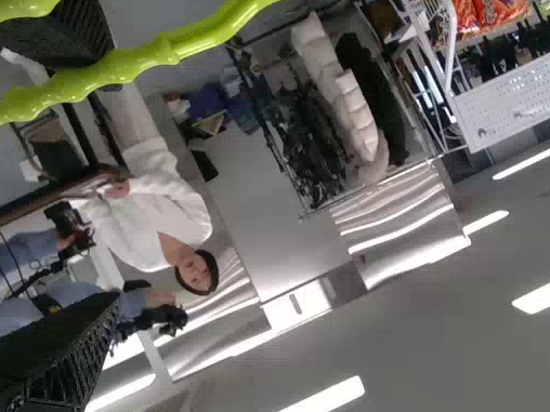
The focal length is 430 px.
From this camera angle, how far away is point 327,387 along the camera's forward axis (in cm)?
305.7

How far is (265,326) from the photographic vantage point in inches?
155.73

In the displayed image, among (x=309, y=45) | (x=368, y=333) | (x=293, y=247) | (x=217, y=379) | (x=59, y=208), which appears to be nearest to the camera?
(x=59, y=208)

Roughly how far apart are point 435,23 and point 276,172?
3.489m

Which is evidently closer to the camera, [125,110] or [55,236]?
[55,236]

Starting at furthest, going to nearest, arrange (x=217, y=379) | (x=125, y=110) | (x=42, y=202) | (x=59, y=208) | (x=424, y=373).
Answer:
(x=217, y=379)
(x=424, y=373)
(x=125, y=110)
(x=42, y=202)
(x=59, y=208)

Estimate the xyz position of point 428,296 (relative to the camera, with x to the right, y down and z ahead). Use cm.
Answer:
(137.9, 81.7, 380.2)

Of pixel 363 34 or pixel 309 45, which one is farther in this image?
pixel 363 34

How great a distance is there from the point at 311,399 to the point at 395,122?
2059 mm

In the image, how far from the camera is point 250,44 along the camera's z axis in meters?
3.402

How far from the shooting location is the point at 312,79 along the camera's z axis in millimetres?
3340

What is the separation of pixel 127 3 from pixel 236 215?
9.358ft

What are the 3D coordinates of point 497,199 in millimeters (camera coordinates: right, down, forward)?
(3236, -95, 6053)

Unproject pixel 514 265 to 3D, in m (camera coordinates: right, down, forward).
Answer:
(2.082, 0.517, 3.622)

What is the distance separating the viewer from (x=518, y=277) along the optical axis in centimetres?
337.3

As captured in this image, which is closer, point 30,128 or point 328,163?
point 30,128

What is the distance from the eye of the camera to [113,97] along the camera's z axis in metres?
2.120

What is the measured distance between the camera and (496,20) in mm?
1312

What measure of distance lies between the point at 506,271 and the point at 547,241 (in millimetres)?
625

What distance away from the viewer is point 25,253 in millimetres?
1201

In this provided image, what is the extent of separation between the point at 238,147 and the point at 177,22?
2115mm

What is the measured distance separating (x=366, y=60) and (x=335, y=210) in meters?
1.263

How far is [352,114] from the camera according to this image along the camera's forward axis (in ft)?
9.906
